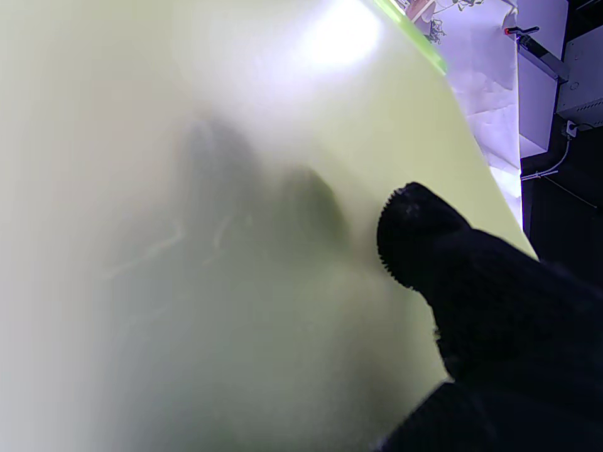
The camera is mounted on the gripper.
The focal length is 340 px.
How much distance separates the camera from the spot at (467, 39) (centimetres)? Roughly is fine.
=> 100 centimetres or so.
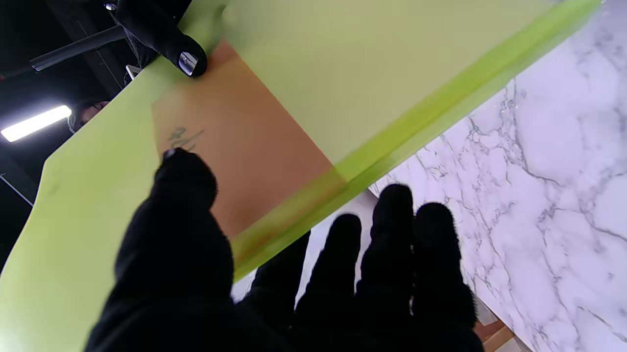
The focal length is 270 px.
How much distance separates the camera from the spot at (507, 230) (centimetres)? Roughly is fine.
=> 29 centimetres or so.
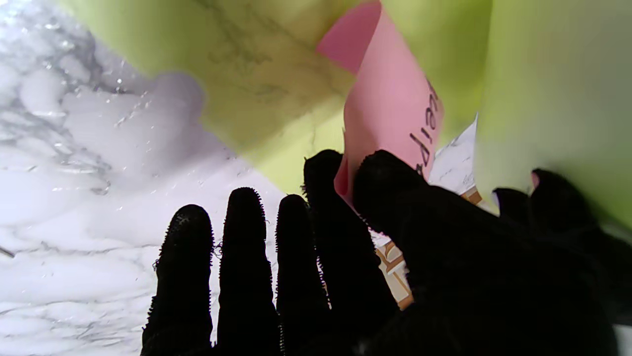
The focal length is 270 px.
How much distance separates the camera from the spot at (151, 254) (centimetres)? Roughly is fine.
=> 21 centimetres or so.
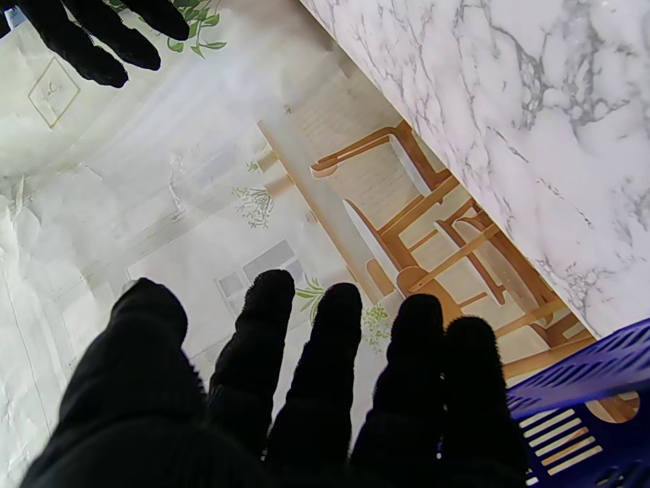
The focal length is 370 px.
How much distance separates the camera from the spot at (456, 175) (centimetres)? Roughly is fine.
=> 48 centimetres or so.
